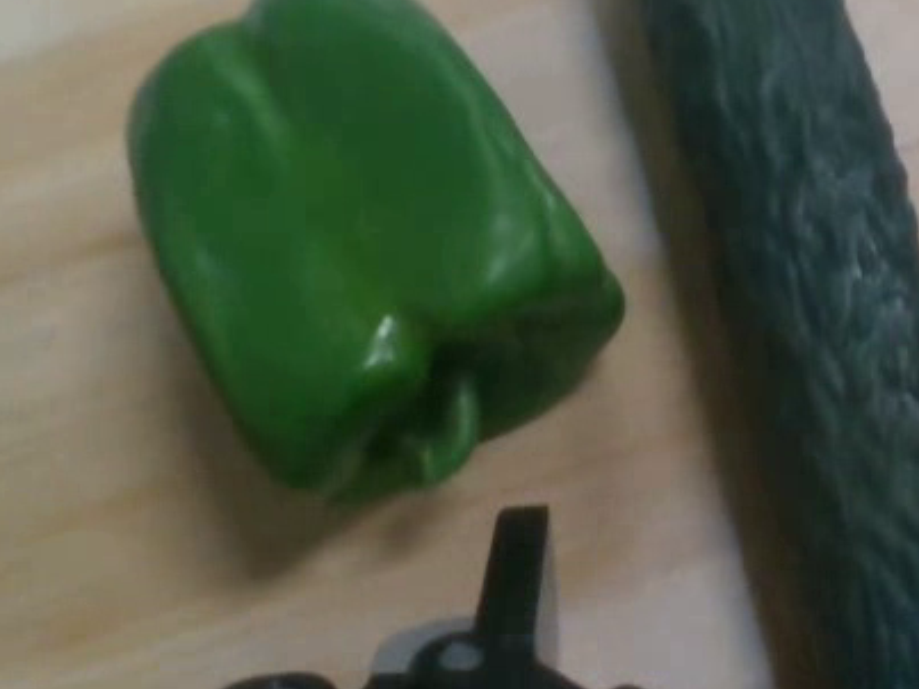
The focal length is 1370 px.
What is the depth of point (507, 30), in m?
0.29
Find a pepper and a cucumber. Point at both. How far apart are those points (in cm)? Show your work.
Pepper: at (386, 281), depth ≈ 20.8 cm
Cucumber: at (828, 288), depth ≈ 23.4 cm
Gap in the image plane ≈ 7.1 cm
Depth gap = 23.4 - 20.8 = 2.6 cm
Distance = sqrt(gap in the image plane^2 + depth gap^2) = sqrt(7.1^2 + 2.6^2) = 7.6 cm
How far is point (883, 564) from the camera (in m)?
0.22
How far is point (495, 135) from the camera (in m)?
0.22
